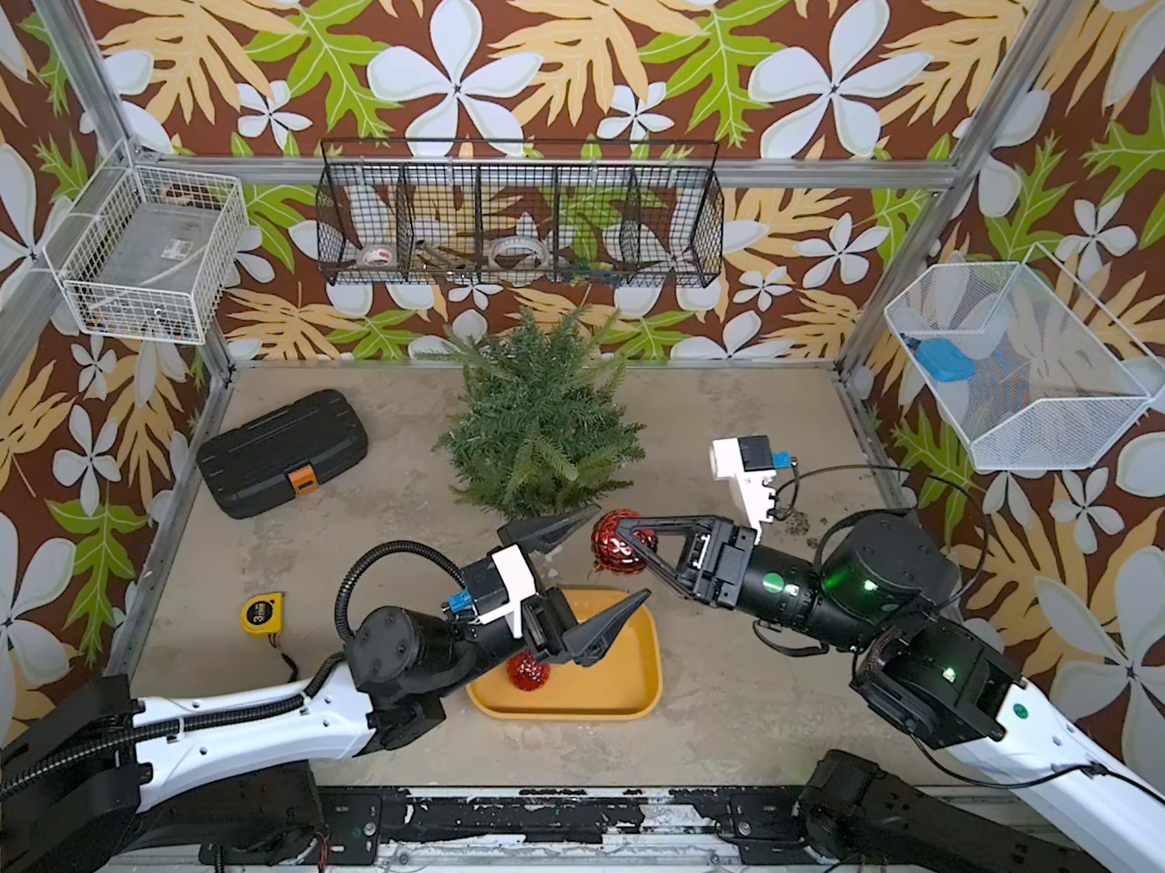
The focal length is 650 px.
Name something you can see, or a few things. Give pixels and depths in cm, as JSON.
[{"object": "black wire basket", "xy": [404, 210], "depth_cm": 98.1}, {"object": "white mesh basket", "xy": [1054, 385], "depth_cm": 79.5}, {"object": "white wire basket", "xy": [144, 254], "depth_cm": 87.2}, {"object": "black base rail", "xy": [391, 822], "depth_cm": 76.2}, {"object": "white tape roll", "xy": [519, 248], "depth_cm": 100.5}, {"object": "black plastic tool case", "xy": [264, 461], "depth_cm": 102.4}]
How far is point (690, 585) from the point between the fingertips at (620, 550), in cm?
6.6
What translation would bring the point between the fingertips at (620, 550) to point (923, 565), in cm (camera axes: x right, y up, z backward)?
18.2, 0.9, 10.4
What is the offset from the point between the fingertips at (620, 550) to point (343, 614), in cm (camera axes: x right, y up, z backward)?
-22.1, -4.5, 3.0
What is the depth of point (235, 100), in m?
0.885
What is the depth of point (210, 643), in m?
0.899
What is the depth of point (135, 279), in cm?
82.7
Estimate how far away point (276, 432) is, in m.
1.043
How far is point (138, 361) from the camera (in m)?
0.996
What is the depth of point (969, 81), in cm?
87.3
